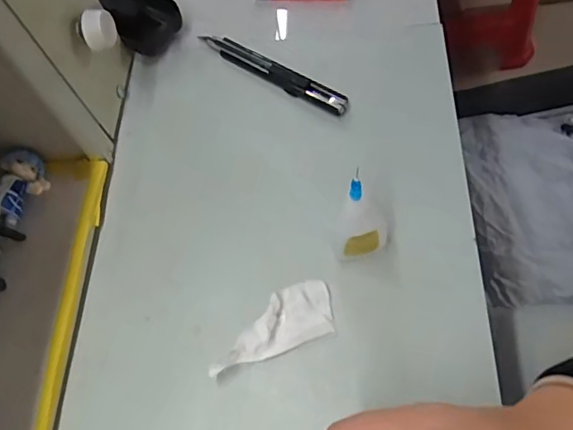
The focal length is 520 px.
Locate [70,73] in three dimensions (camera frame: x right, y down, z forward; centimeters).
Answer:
(-14.1, -9.3, 33.4)

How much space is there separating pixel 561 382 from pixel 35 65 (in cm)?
33.1

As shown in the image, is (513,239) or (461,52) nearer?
(513,239)

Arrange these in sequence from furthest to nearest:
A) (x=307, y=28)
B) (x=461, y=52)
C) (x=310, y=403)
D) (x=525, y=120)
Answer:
(x=461, y=52) > (x=525, y=120) > (x=307, y=28) > (x=310, y=403)

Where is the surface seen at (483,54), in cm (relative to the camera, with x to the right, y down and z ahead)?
(44.0, -35.9, 118.4)

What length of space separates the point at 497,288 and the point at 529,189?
0.182 meters

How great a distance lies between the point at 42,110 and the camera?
32.3 cm

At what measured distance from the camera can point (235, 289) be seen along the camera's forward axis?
33.7 cm

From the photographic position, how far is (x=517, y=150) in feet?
2.860

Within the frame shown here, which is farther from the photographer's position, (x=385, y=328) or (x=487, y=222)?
(x=487, y=222)

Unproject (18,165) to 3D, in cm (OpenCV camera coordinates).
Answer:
(-18.3, -3.4, 34.9)

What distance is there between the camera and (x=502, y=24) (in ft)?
3.698

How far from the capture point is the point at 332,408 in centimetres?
29.4

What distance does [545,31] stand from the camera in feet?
4.821

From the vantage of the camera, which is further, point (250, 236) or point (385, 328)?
point (250, 236)

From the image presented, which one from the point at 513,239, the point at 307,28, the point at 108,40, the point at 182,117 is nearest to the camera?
the point at 108,40

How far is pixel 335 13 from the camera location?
0.426m

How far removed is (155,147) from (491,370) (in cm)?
26.7

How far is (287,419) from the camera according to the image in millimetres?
295

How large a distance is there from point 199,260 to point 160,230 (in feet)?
0.121

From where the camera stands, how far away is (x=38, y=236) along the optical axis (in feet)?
1.173

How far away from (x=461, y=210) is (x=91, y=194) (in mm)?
254

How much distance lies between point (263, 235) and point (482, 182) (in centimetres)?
60.0
